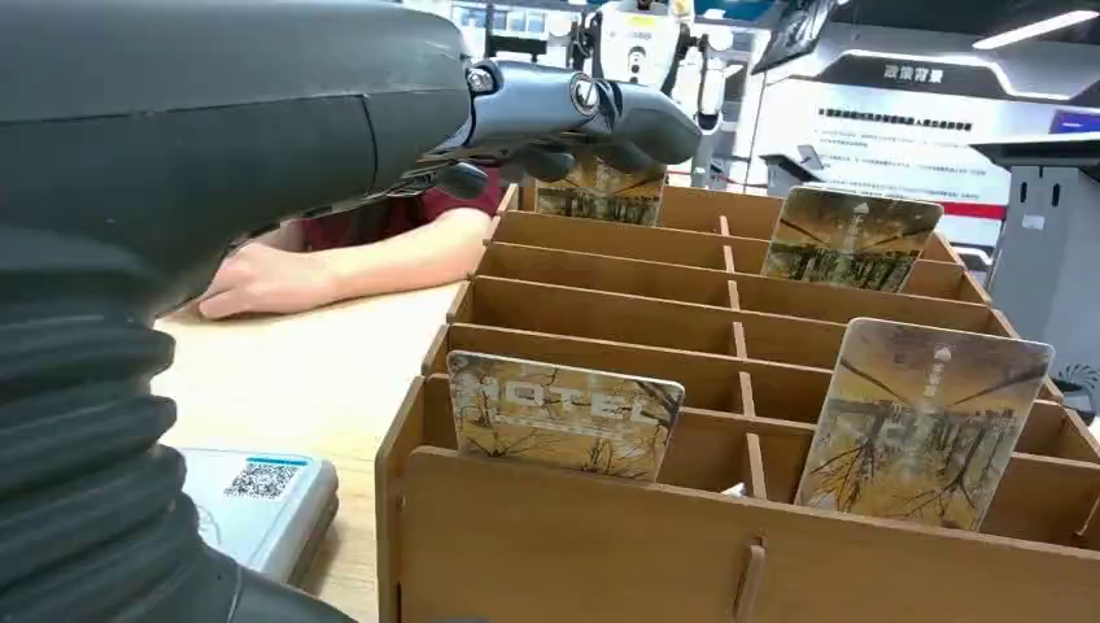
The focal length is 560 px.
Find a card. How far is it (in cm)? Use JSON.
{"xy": [933, 388], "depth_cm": 14.2}
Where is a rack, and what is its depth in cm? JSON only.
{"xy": [516, 541], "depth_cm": 14.1}
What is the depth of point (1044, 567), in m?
0.13
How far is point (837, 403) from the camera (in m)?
0.14
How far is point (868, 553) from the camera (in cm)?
13.0
